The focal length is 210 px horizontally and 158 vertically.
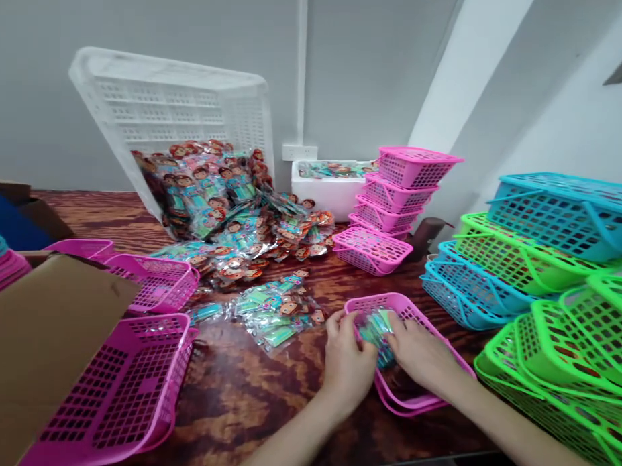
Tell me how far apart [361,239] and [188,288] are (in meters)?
0.480

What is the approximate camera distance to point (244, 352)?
39.8 cm

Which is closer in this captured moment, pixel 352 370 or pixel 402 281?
pixel 352 370

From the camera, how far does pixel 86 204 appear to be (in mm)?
968

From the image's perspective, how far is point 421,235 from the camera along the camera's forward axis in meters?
0.604

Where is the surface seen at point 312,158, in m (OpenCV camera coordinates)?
(0.011, -0.493, 1.050)

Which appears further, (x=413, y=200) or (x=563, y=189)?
(x=413, y=200)

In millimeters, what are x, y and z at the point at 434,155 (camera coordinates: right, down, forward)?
(313, -259, 530)

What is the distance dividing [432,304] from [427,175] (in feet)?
1.438

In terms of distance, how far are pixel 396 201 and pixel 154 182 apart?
685 millimetres

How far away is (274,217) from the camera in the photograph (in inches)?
26.20

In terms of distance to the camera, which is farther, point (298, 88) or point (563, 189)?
point (298, 88)

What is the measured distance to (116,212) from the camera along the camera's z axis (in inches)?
36.71

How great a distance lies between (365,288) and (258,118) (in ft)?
2.554

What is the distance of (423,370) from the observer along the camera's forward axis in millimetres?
281

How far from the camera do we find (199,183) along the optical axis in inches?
26.57

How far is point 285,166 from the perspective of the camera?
45.45 inches

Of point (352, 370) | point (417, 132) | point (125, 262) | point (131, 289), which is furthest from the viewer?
point (417, 132)

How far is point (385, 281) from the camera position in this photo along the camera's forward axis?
60.3 cm

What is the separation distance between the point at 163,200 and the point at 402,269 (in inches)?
30.05

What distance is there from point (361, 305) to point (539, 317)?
266 mm

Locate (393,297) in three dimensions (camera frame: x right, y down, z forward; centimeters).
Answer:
(17.5, 18.3, 44.4)

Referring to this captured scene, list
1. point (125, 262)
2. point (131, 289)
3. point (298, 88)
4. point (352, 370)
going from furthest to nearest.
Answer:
point (298, 88) > point (125, 262) > point (131, 289) > point (352, 370)
